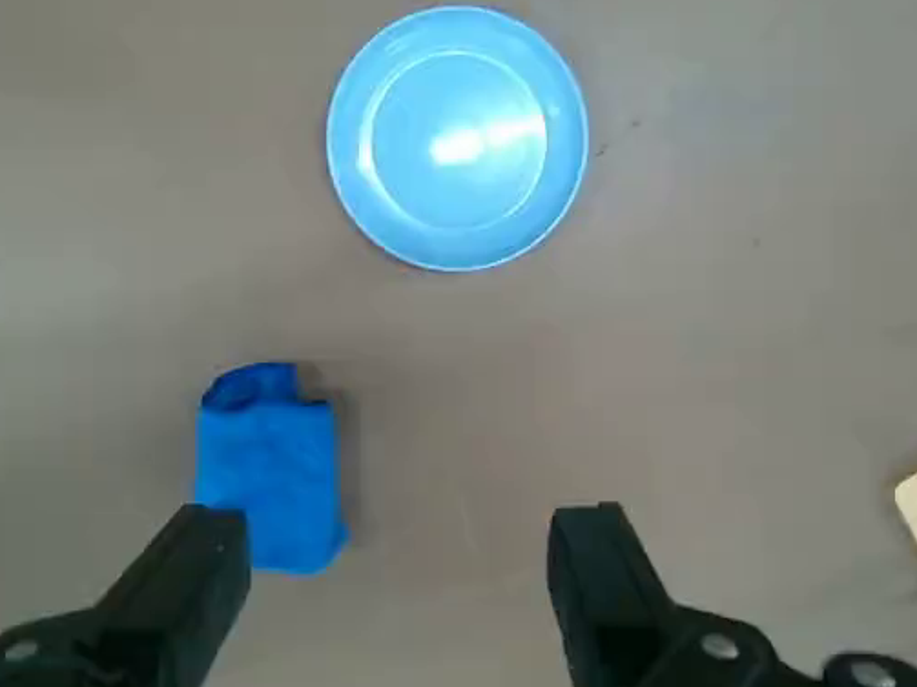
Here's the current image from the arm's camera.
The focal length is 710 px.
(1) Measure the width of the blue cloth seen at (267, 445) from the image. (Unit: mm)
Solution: 110 millimetres
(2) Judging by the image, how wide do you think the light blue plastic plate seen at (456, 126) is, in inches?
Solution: 7.7 inches
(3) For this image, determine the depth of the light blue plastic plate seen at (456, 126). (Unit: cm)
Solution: 54.6 centimetres
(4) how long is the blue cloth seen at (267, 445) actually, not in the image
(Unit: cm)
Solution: 16.8 centimetres
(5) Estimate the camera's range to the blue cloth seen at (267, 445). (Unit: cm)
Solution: 55.5 centimetres
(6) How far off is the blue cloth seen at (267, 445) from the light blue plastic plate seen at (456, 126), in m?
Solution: 0.290 metres
